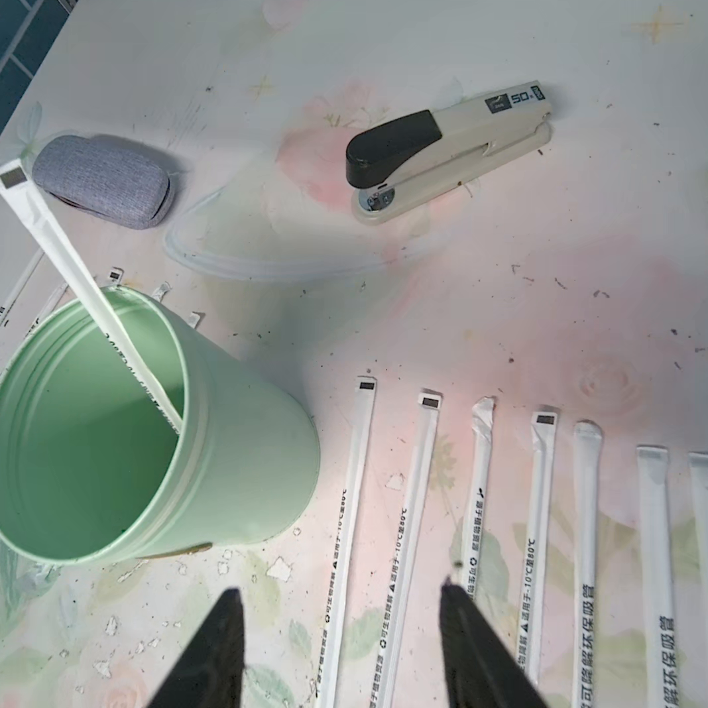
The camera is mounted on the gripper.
In the image from the wrist camera, what shift lines the gripper up on the grey case near (100, 176) (m)?

left 0.21 metres; up 0.04 metres

In the image from the wrist camera, what shift lines the gripper up on the stapler near (423, 154) (m)?

right 0.06 metres; up 0.06 metres

can u tell if the mint-green storage cup near (237, 474) is left or right of gripper

left

how far forward must the claw go to be level with the grey case near (100, 176)
(Unit: m)

about 0.37 metres

How far ahead of the fingertips is the mint-green storage cup near (237, 474), measured along the gripper's pointing direction (m)?

about 0.10 metres

In the direction the fingers point, how far is the stapler near (423, 154) ahead of the jaws (m)?

about 0.28 metres

